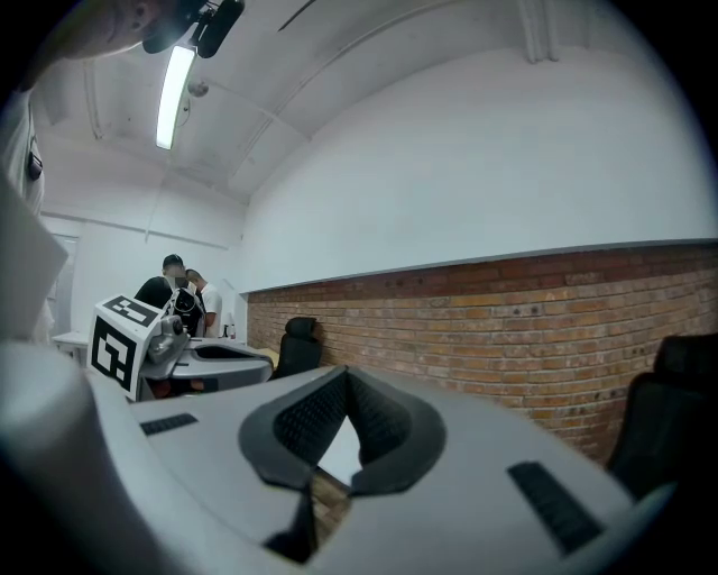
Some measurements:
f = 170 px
Q1. please estimate depth for the spot at column 344, row 352
No need to be exact.
A1. 109 cm

Q2. Given 100 cm, is the spot at column 494, row 186 nearer the camera than that? Answer yes or no.
A2. yes

Q3. What is the depth value of the spot at column 349, row 144? No need to be exact.
A3. 110 cm

Q4. Looking at this photo, is the spot at column 427, row 257 farther from the camera than the spot at column 401, row 356? Answer yes or no.
A4. no

Q5. Checking: how far is the spot at column 338, row 425 from my camera right now? No need to be exact.
A5. 9 cm

Q6. How far away does the spot at column 259, row 220 sit from the point where this was shot? No need to be exact.
A6. 195 cm

